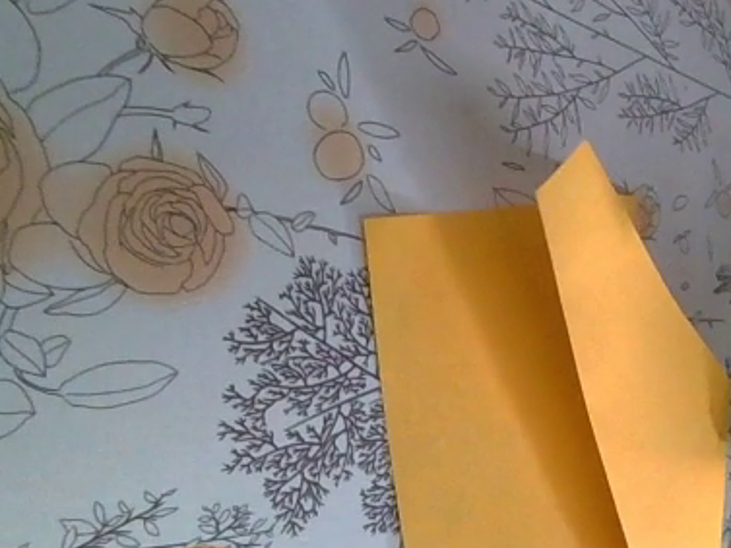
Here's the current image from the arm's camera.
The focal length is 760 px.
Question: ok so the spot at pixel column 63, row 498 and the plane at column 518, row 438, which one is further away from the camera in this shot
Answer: the plane at column 518, row 438

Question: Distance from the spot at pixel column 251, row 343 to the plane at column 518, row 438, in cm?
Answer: approximately 7.5 centimeters

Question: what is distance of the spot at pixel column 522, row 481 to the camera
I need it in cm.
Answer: approximately 19.0 centimeters

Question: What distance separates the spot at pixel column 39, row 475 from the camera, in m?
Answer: approximately 0.139 meters

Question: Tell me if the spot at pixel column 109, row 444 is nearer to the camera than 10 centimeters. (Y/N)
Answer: N

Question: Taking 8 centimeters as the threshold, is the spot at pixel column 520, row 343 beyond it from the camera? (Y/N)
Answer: Y

